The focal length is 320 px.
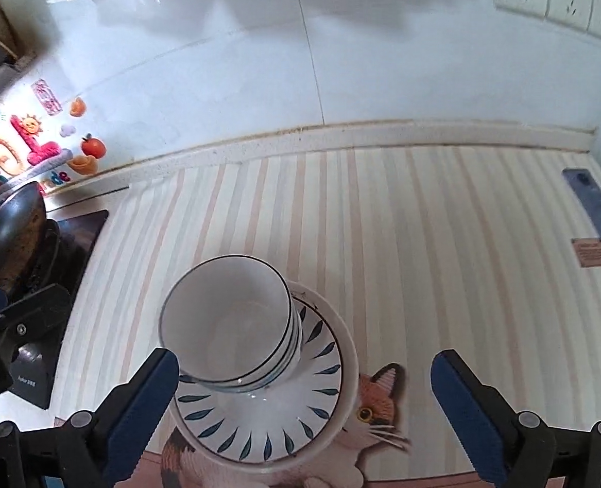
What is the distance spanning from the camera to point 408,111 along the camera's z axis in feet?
1.414

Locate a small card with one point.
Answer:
(591,251)

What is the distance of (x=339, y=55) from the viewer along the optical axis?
1.203ft

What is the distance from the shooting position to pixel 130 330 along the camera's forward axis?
1.249 feet

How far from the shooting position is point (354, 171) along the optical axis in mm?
467

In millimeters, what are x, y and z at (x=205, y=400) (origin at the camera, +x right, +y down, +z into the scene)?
(-99, 161, 289)

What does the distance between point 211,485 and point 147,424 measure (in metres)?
0.271

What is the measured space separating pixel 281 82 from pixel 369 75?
12.3 cm

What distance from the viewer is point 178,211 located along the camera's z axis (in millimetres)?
493

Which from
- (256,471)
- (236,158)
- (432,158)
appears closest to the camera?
(256,471)

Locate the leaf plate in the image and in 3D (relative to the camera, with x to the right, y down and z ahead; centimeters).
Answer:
(264, 411), at (-3.7, 16.7, 28.4)

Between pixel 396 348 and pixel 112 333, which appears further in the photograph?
pixel 112 333

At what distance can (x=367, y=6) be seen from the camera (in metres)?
0.301

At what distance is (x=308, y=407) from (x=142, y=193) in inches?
18.99

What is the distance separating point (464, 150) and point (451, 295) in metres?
0.266

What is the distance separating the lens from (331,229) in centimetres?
41.4

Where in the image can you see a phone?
[594,207]

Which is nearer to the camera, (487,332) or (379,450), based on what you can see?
(379,450)

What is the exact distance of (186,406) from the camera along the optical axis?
0.917 ft

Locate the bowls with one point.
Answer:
(228, 320)

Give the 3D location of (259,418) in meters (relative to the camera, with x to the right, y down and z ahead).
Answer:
(-0.042, 0.174, 0.280)
